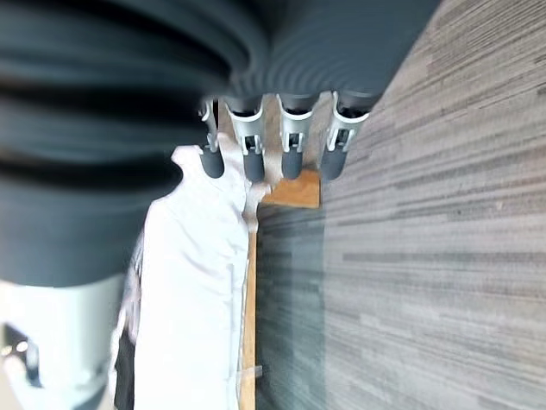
Estimate the real-world distance between the point at [358, 214] and the point at [169, 190]. Measure in m. Leave out the unit.
Answer:
0.820
Quick one: depth of the point at [378, 54] in m? Leave out the unit.
Answer:
0.070
The point at [379, 348] — depth in m? Leave out the unit.
Answer:
0.739
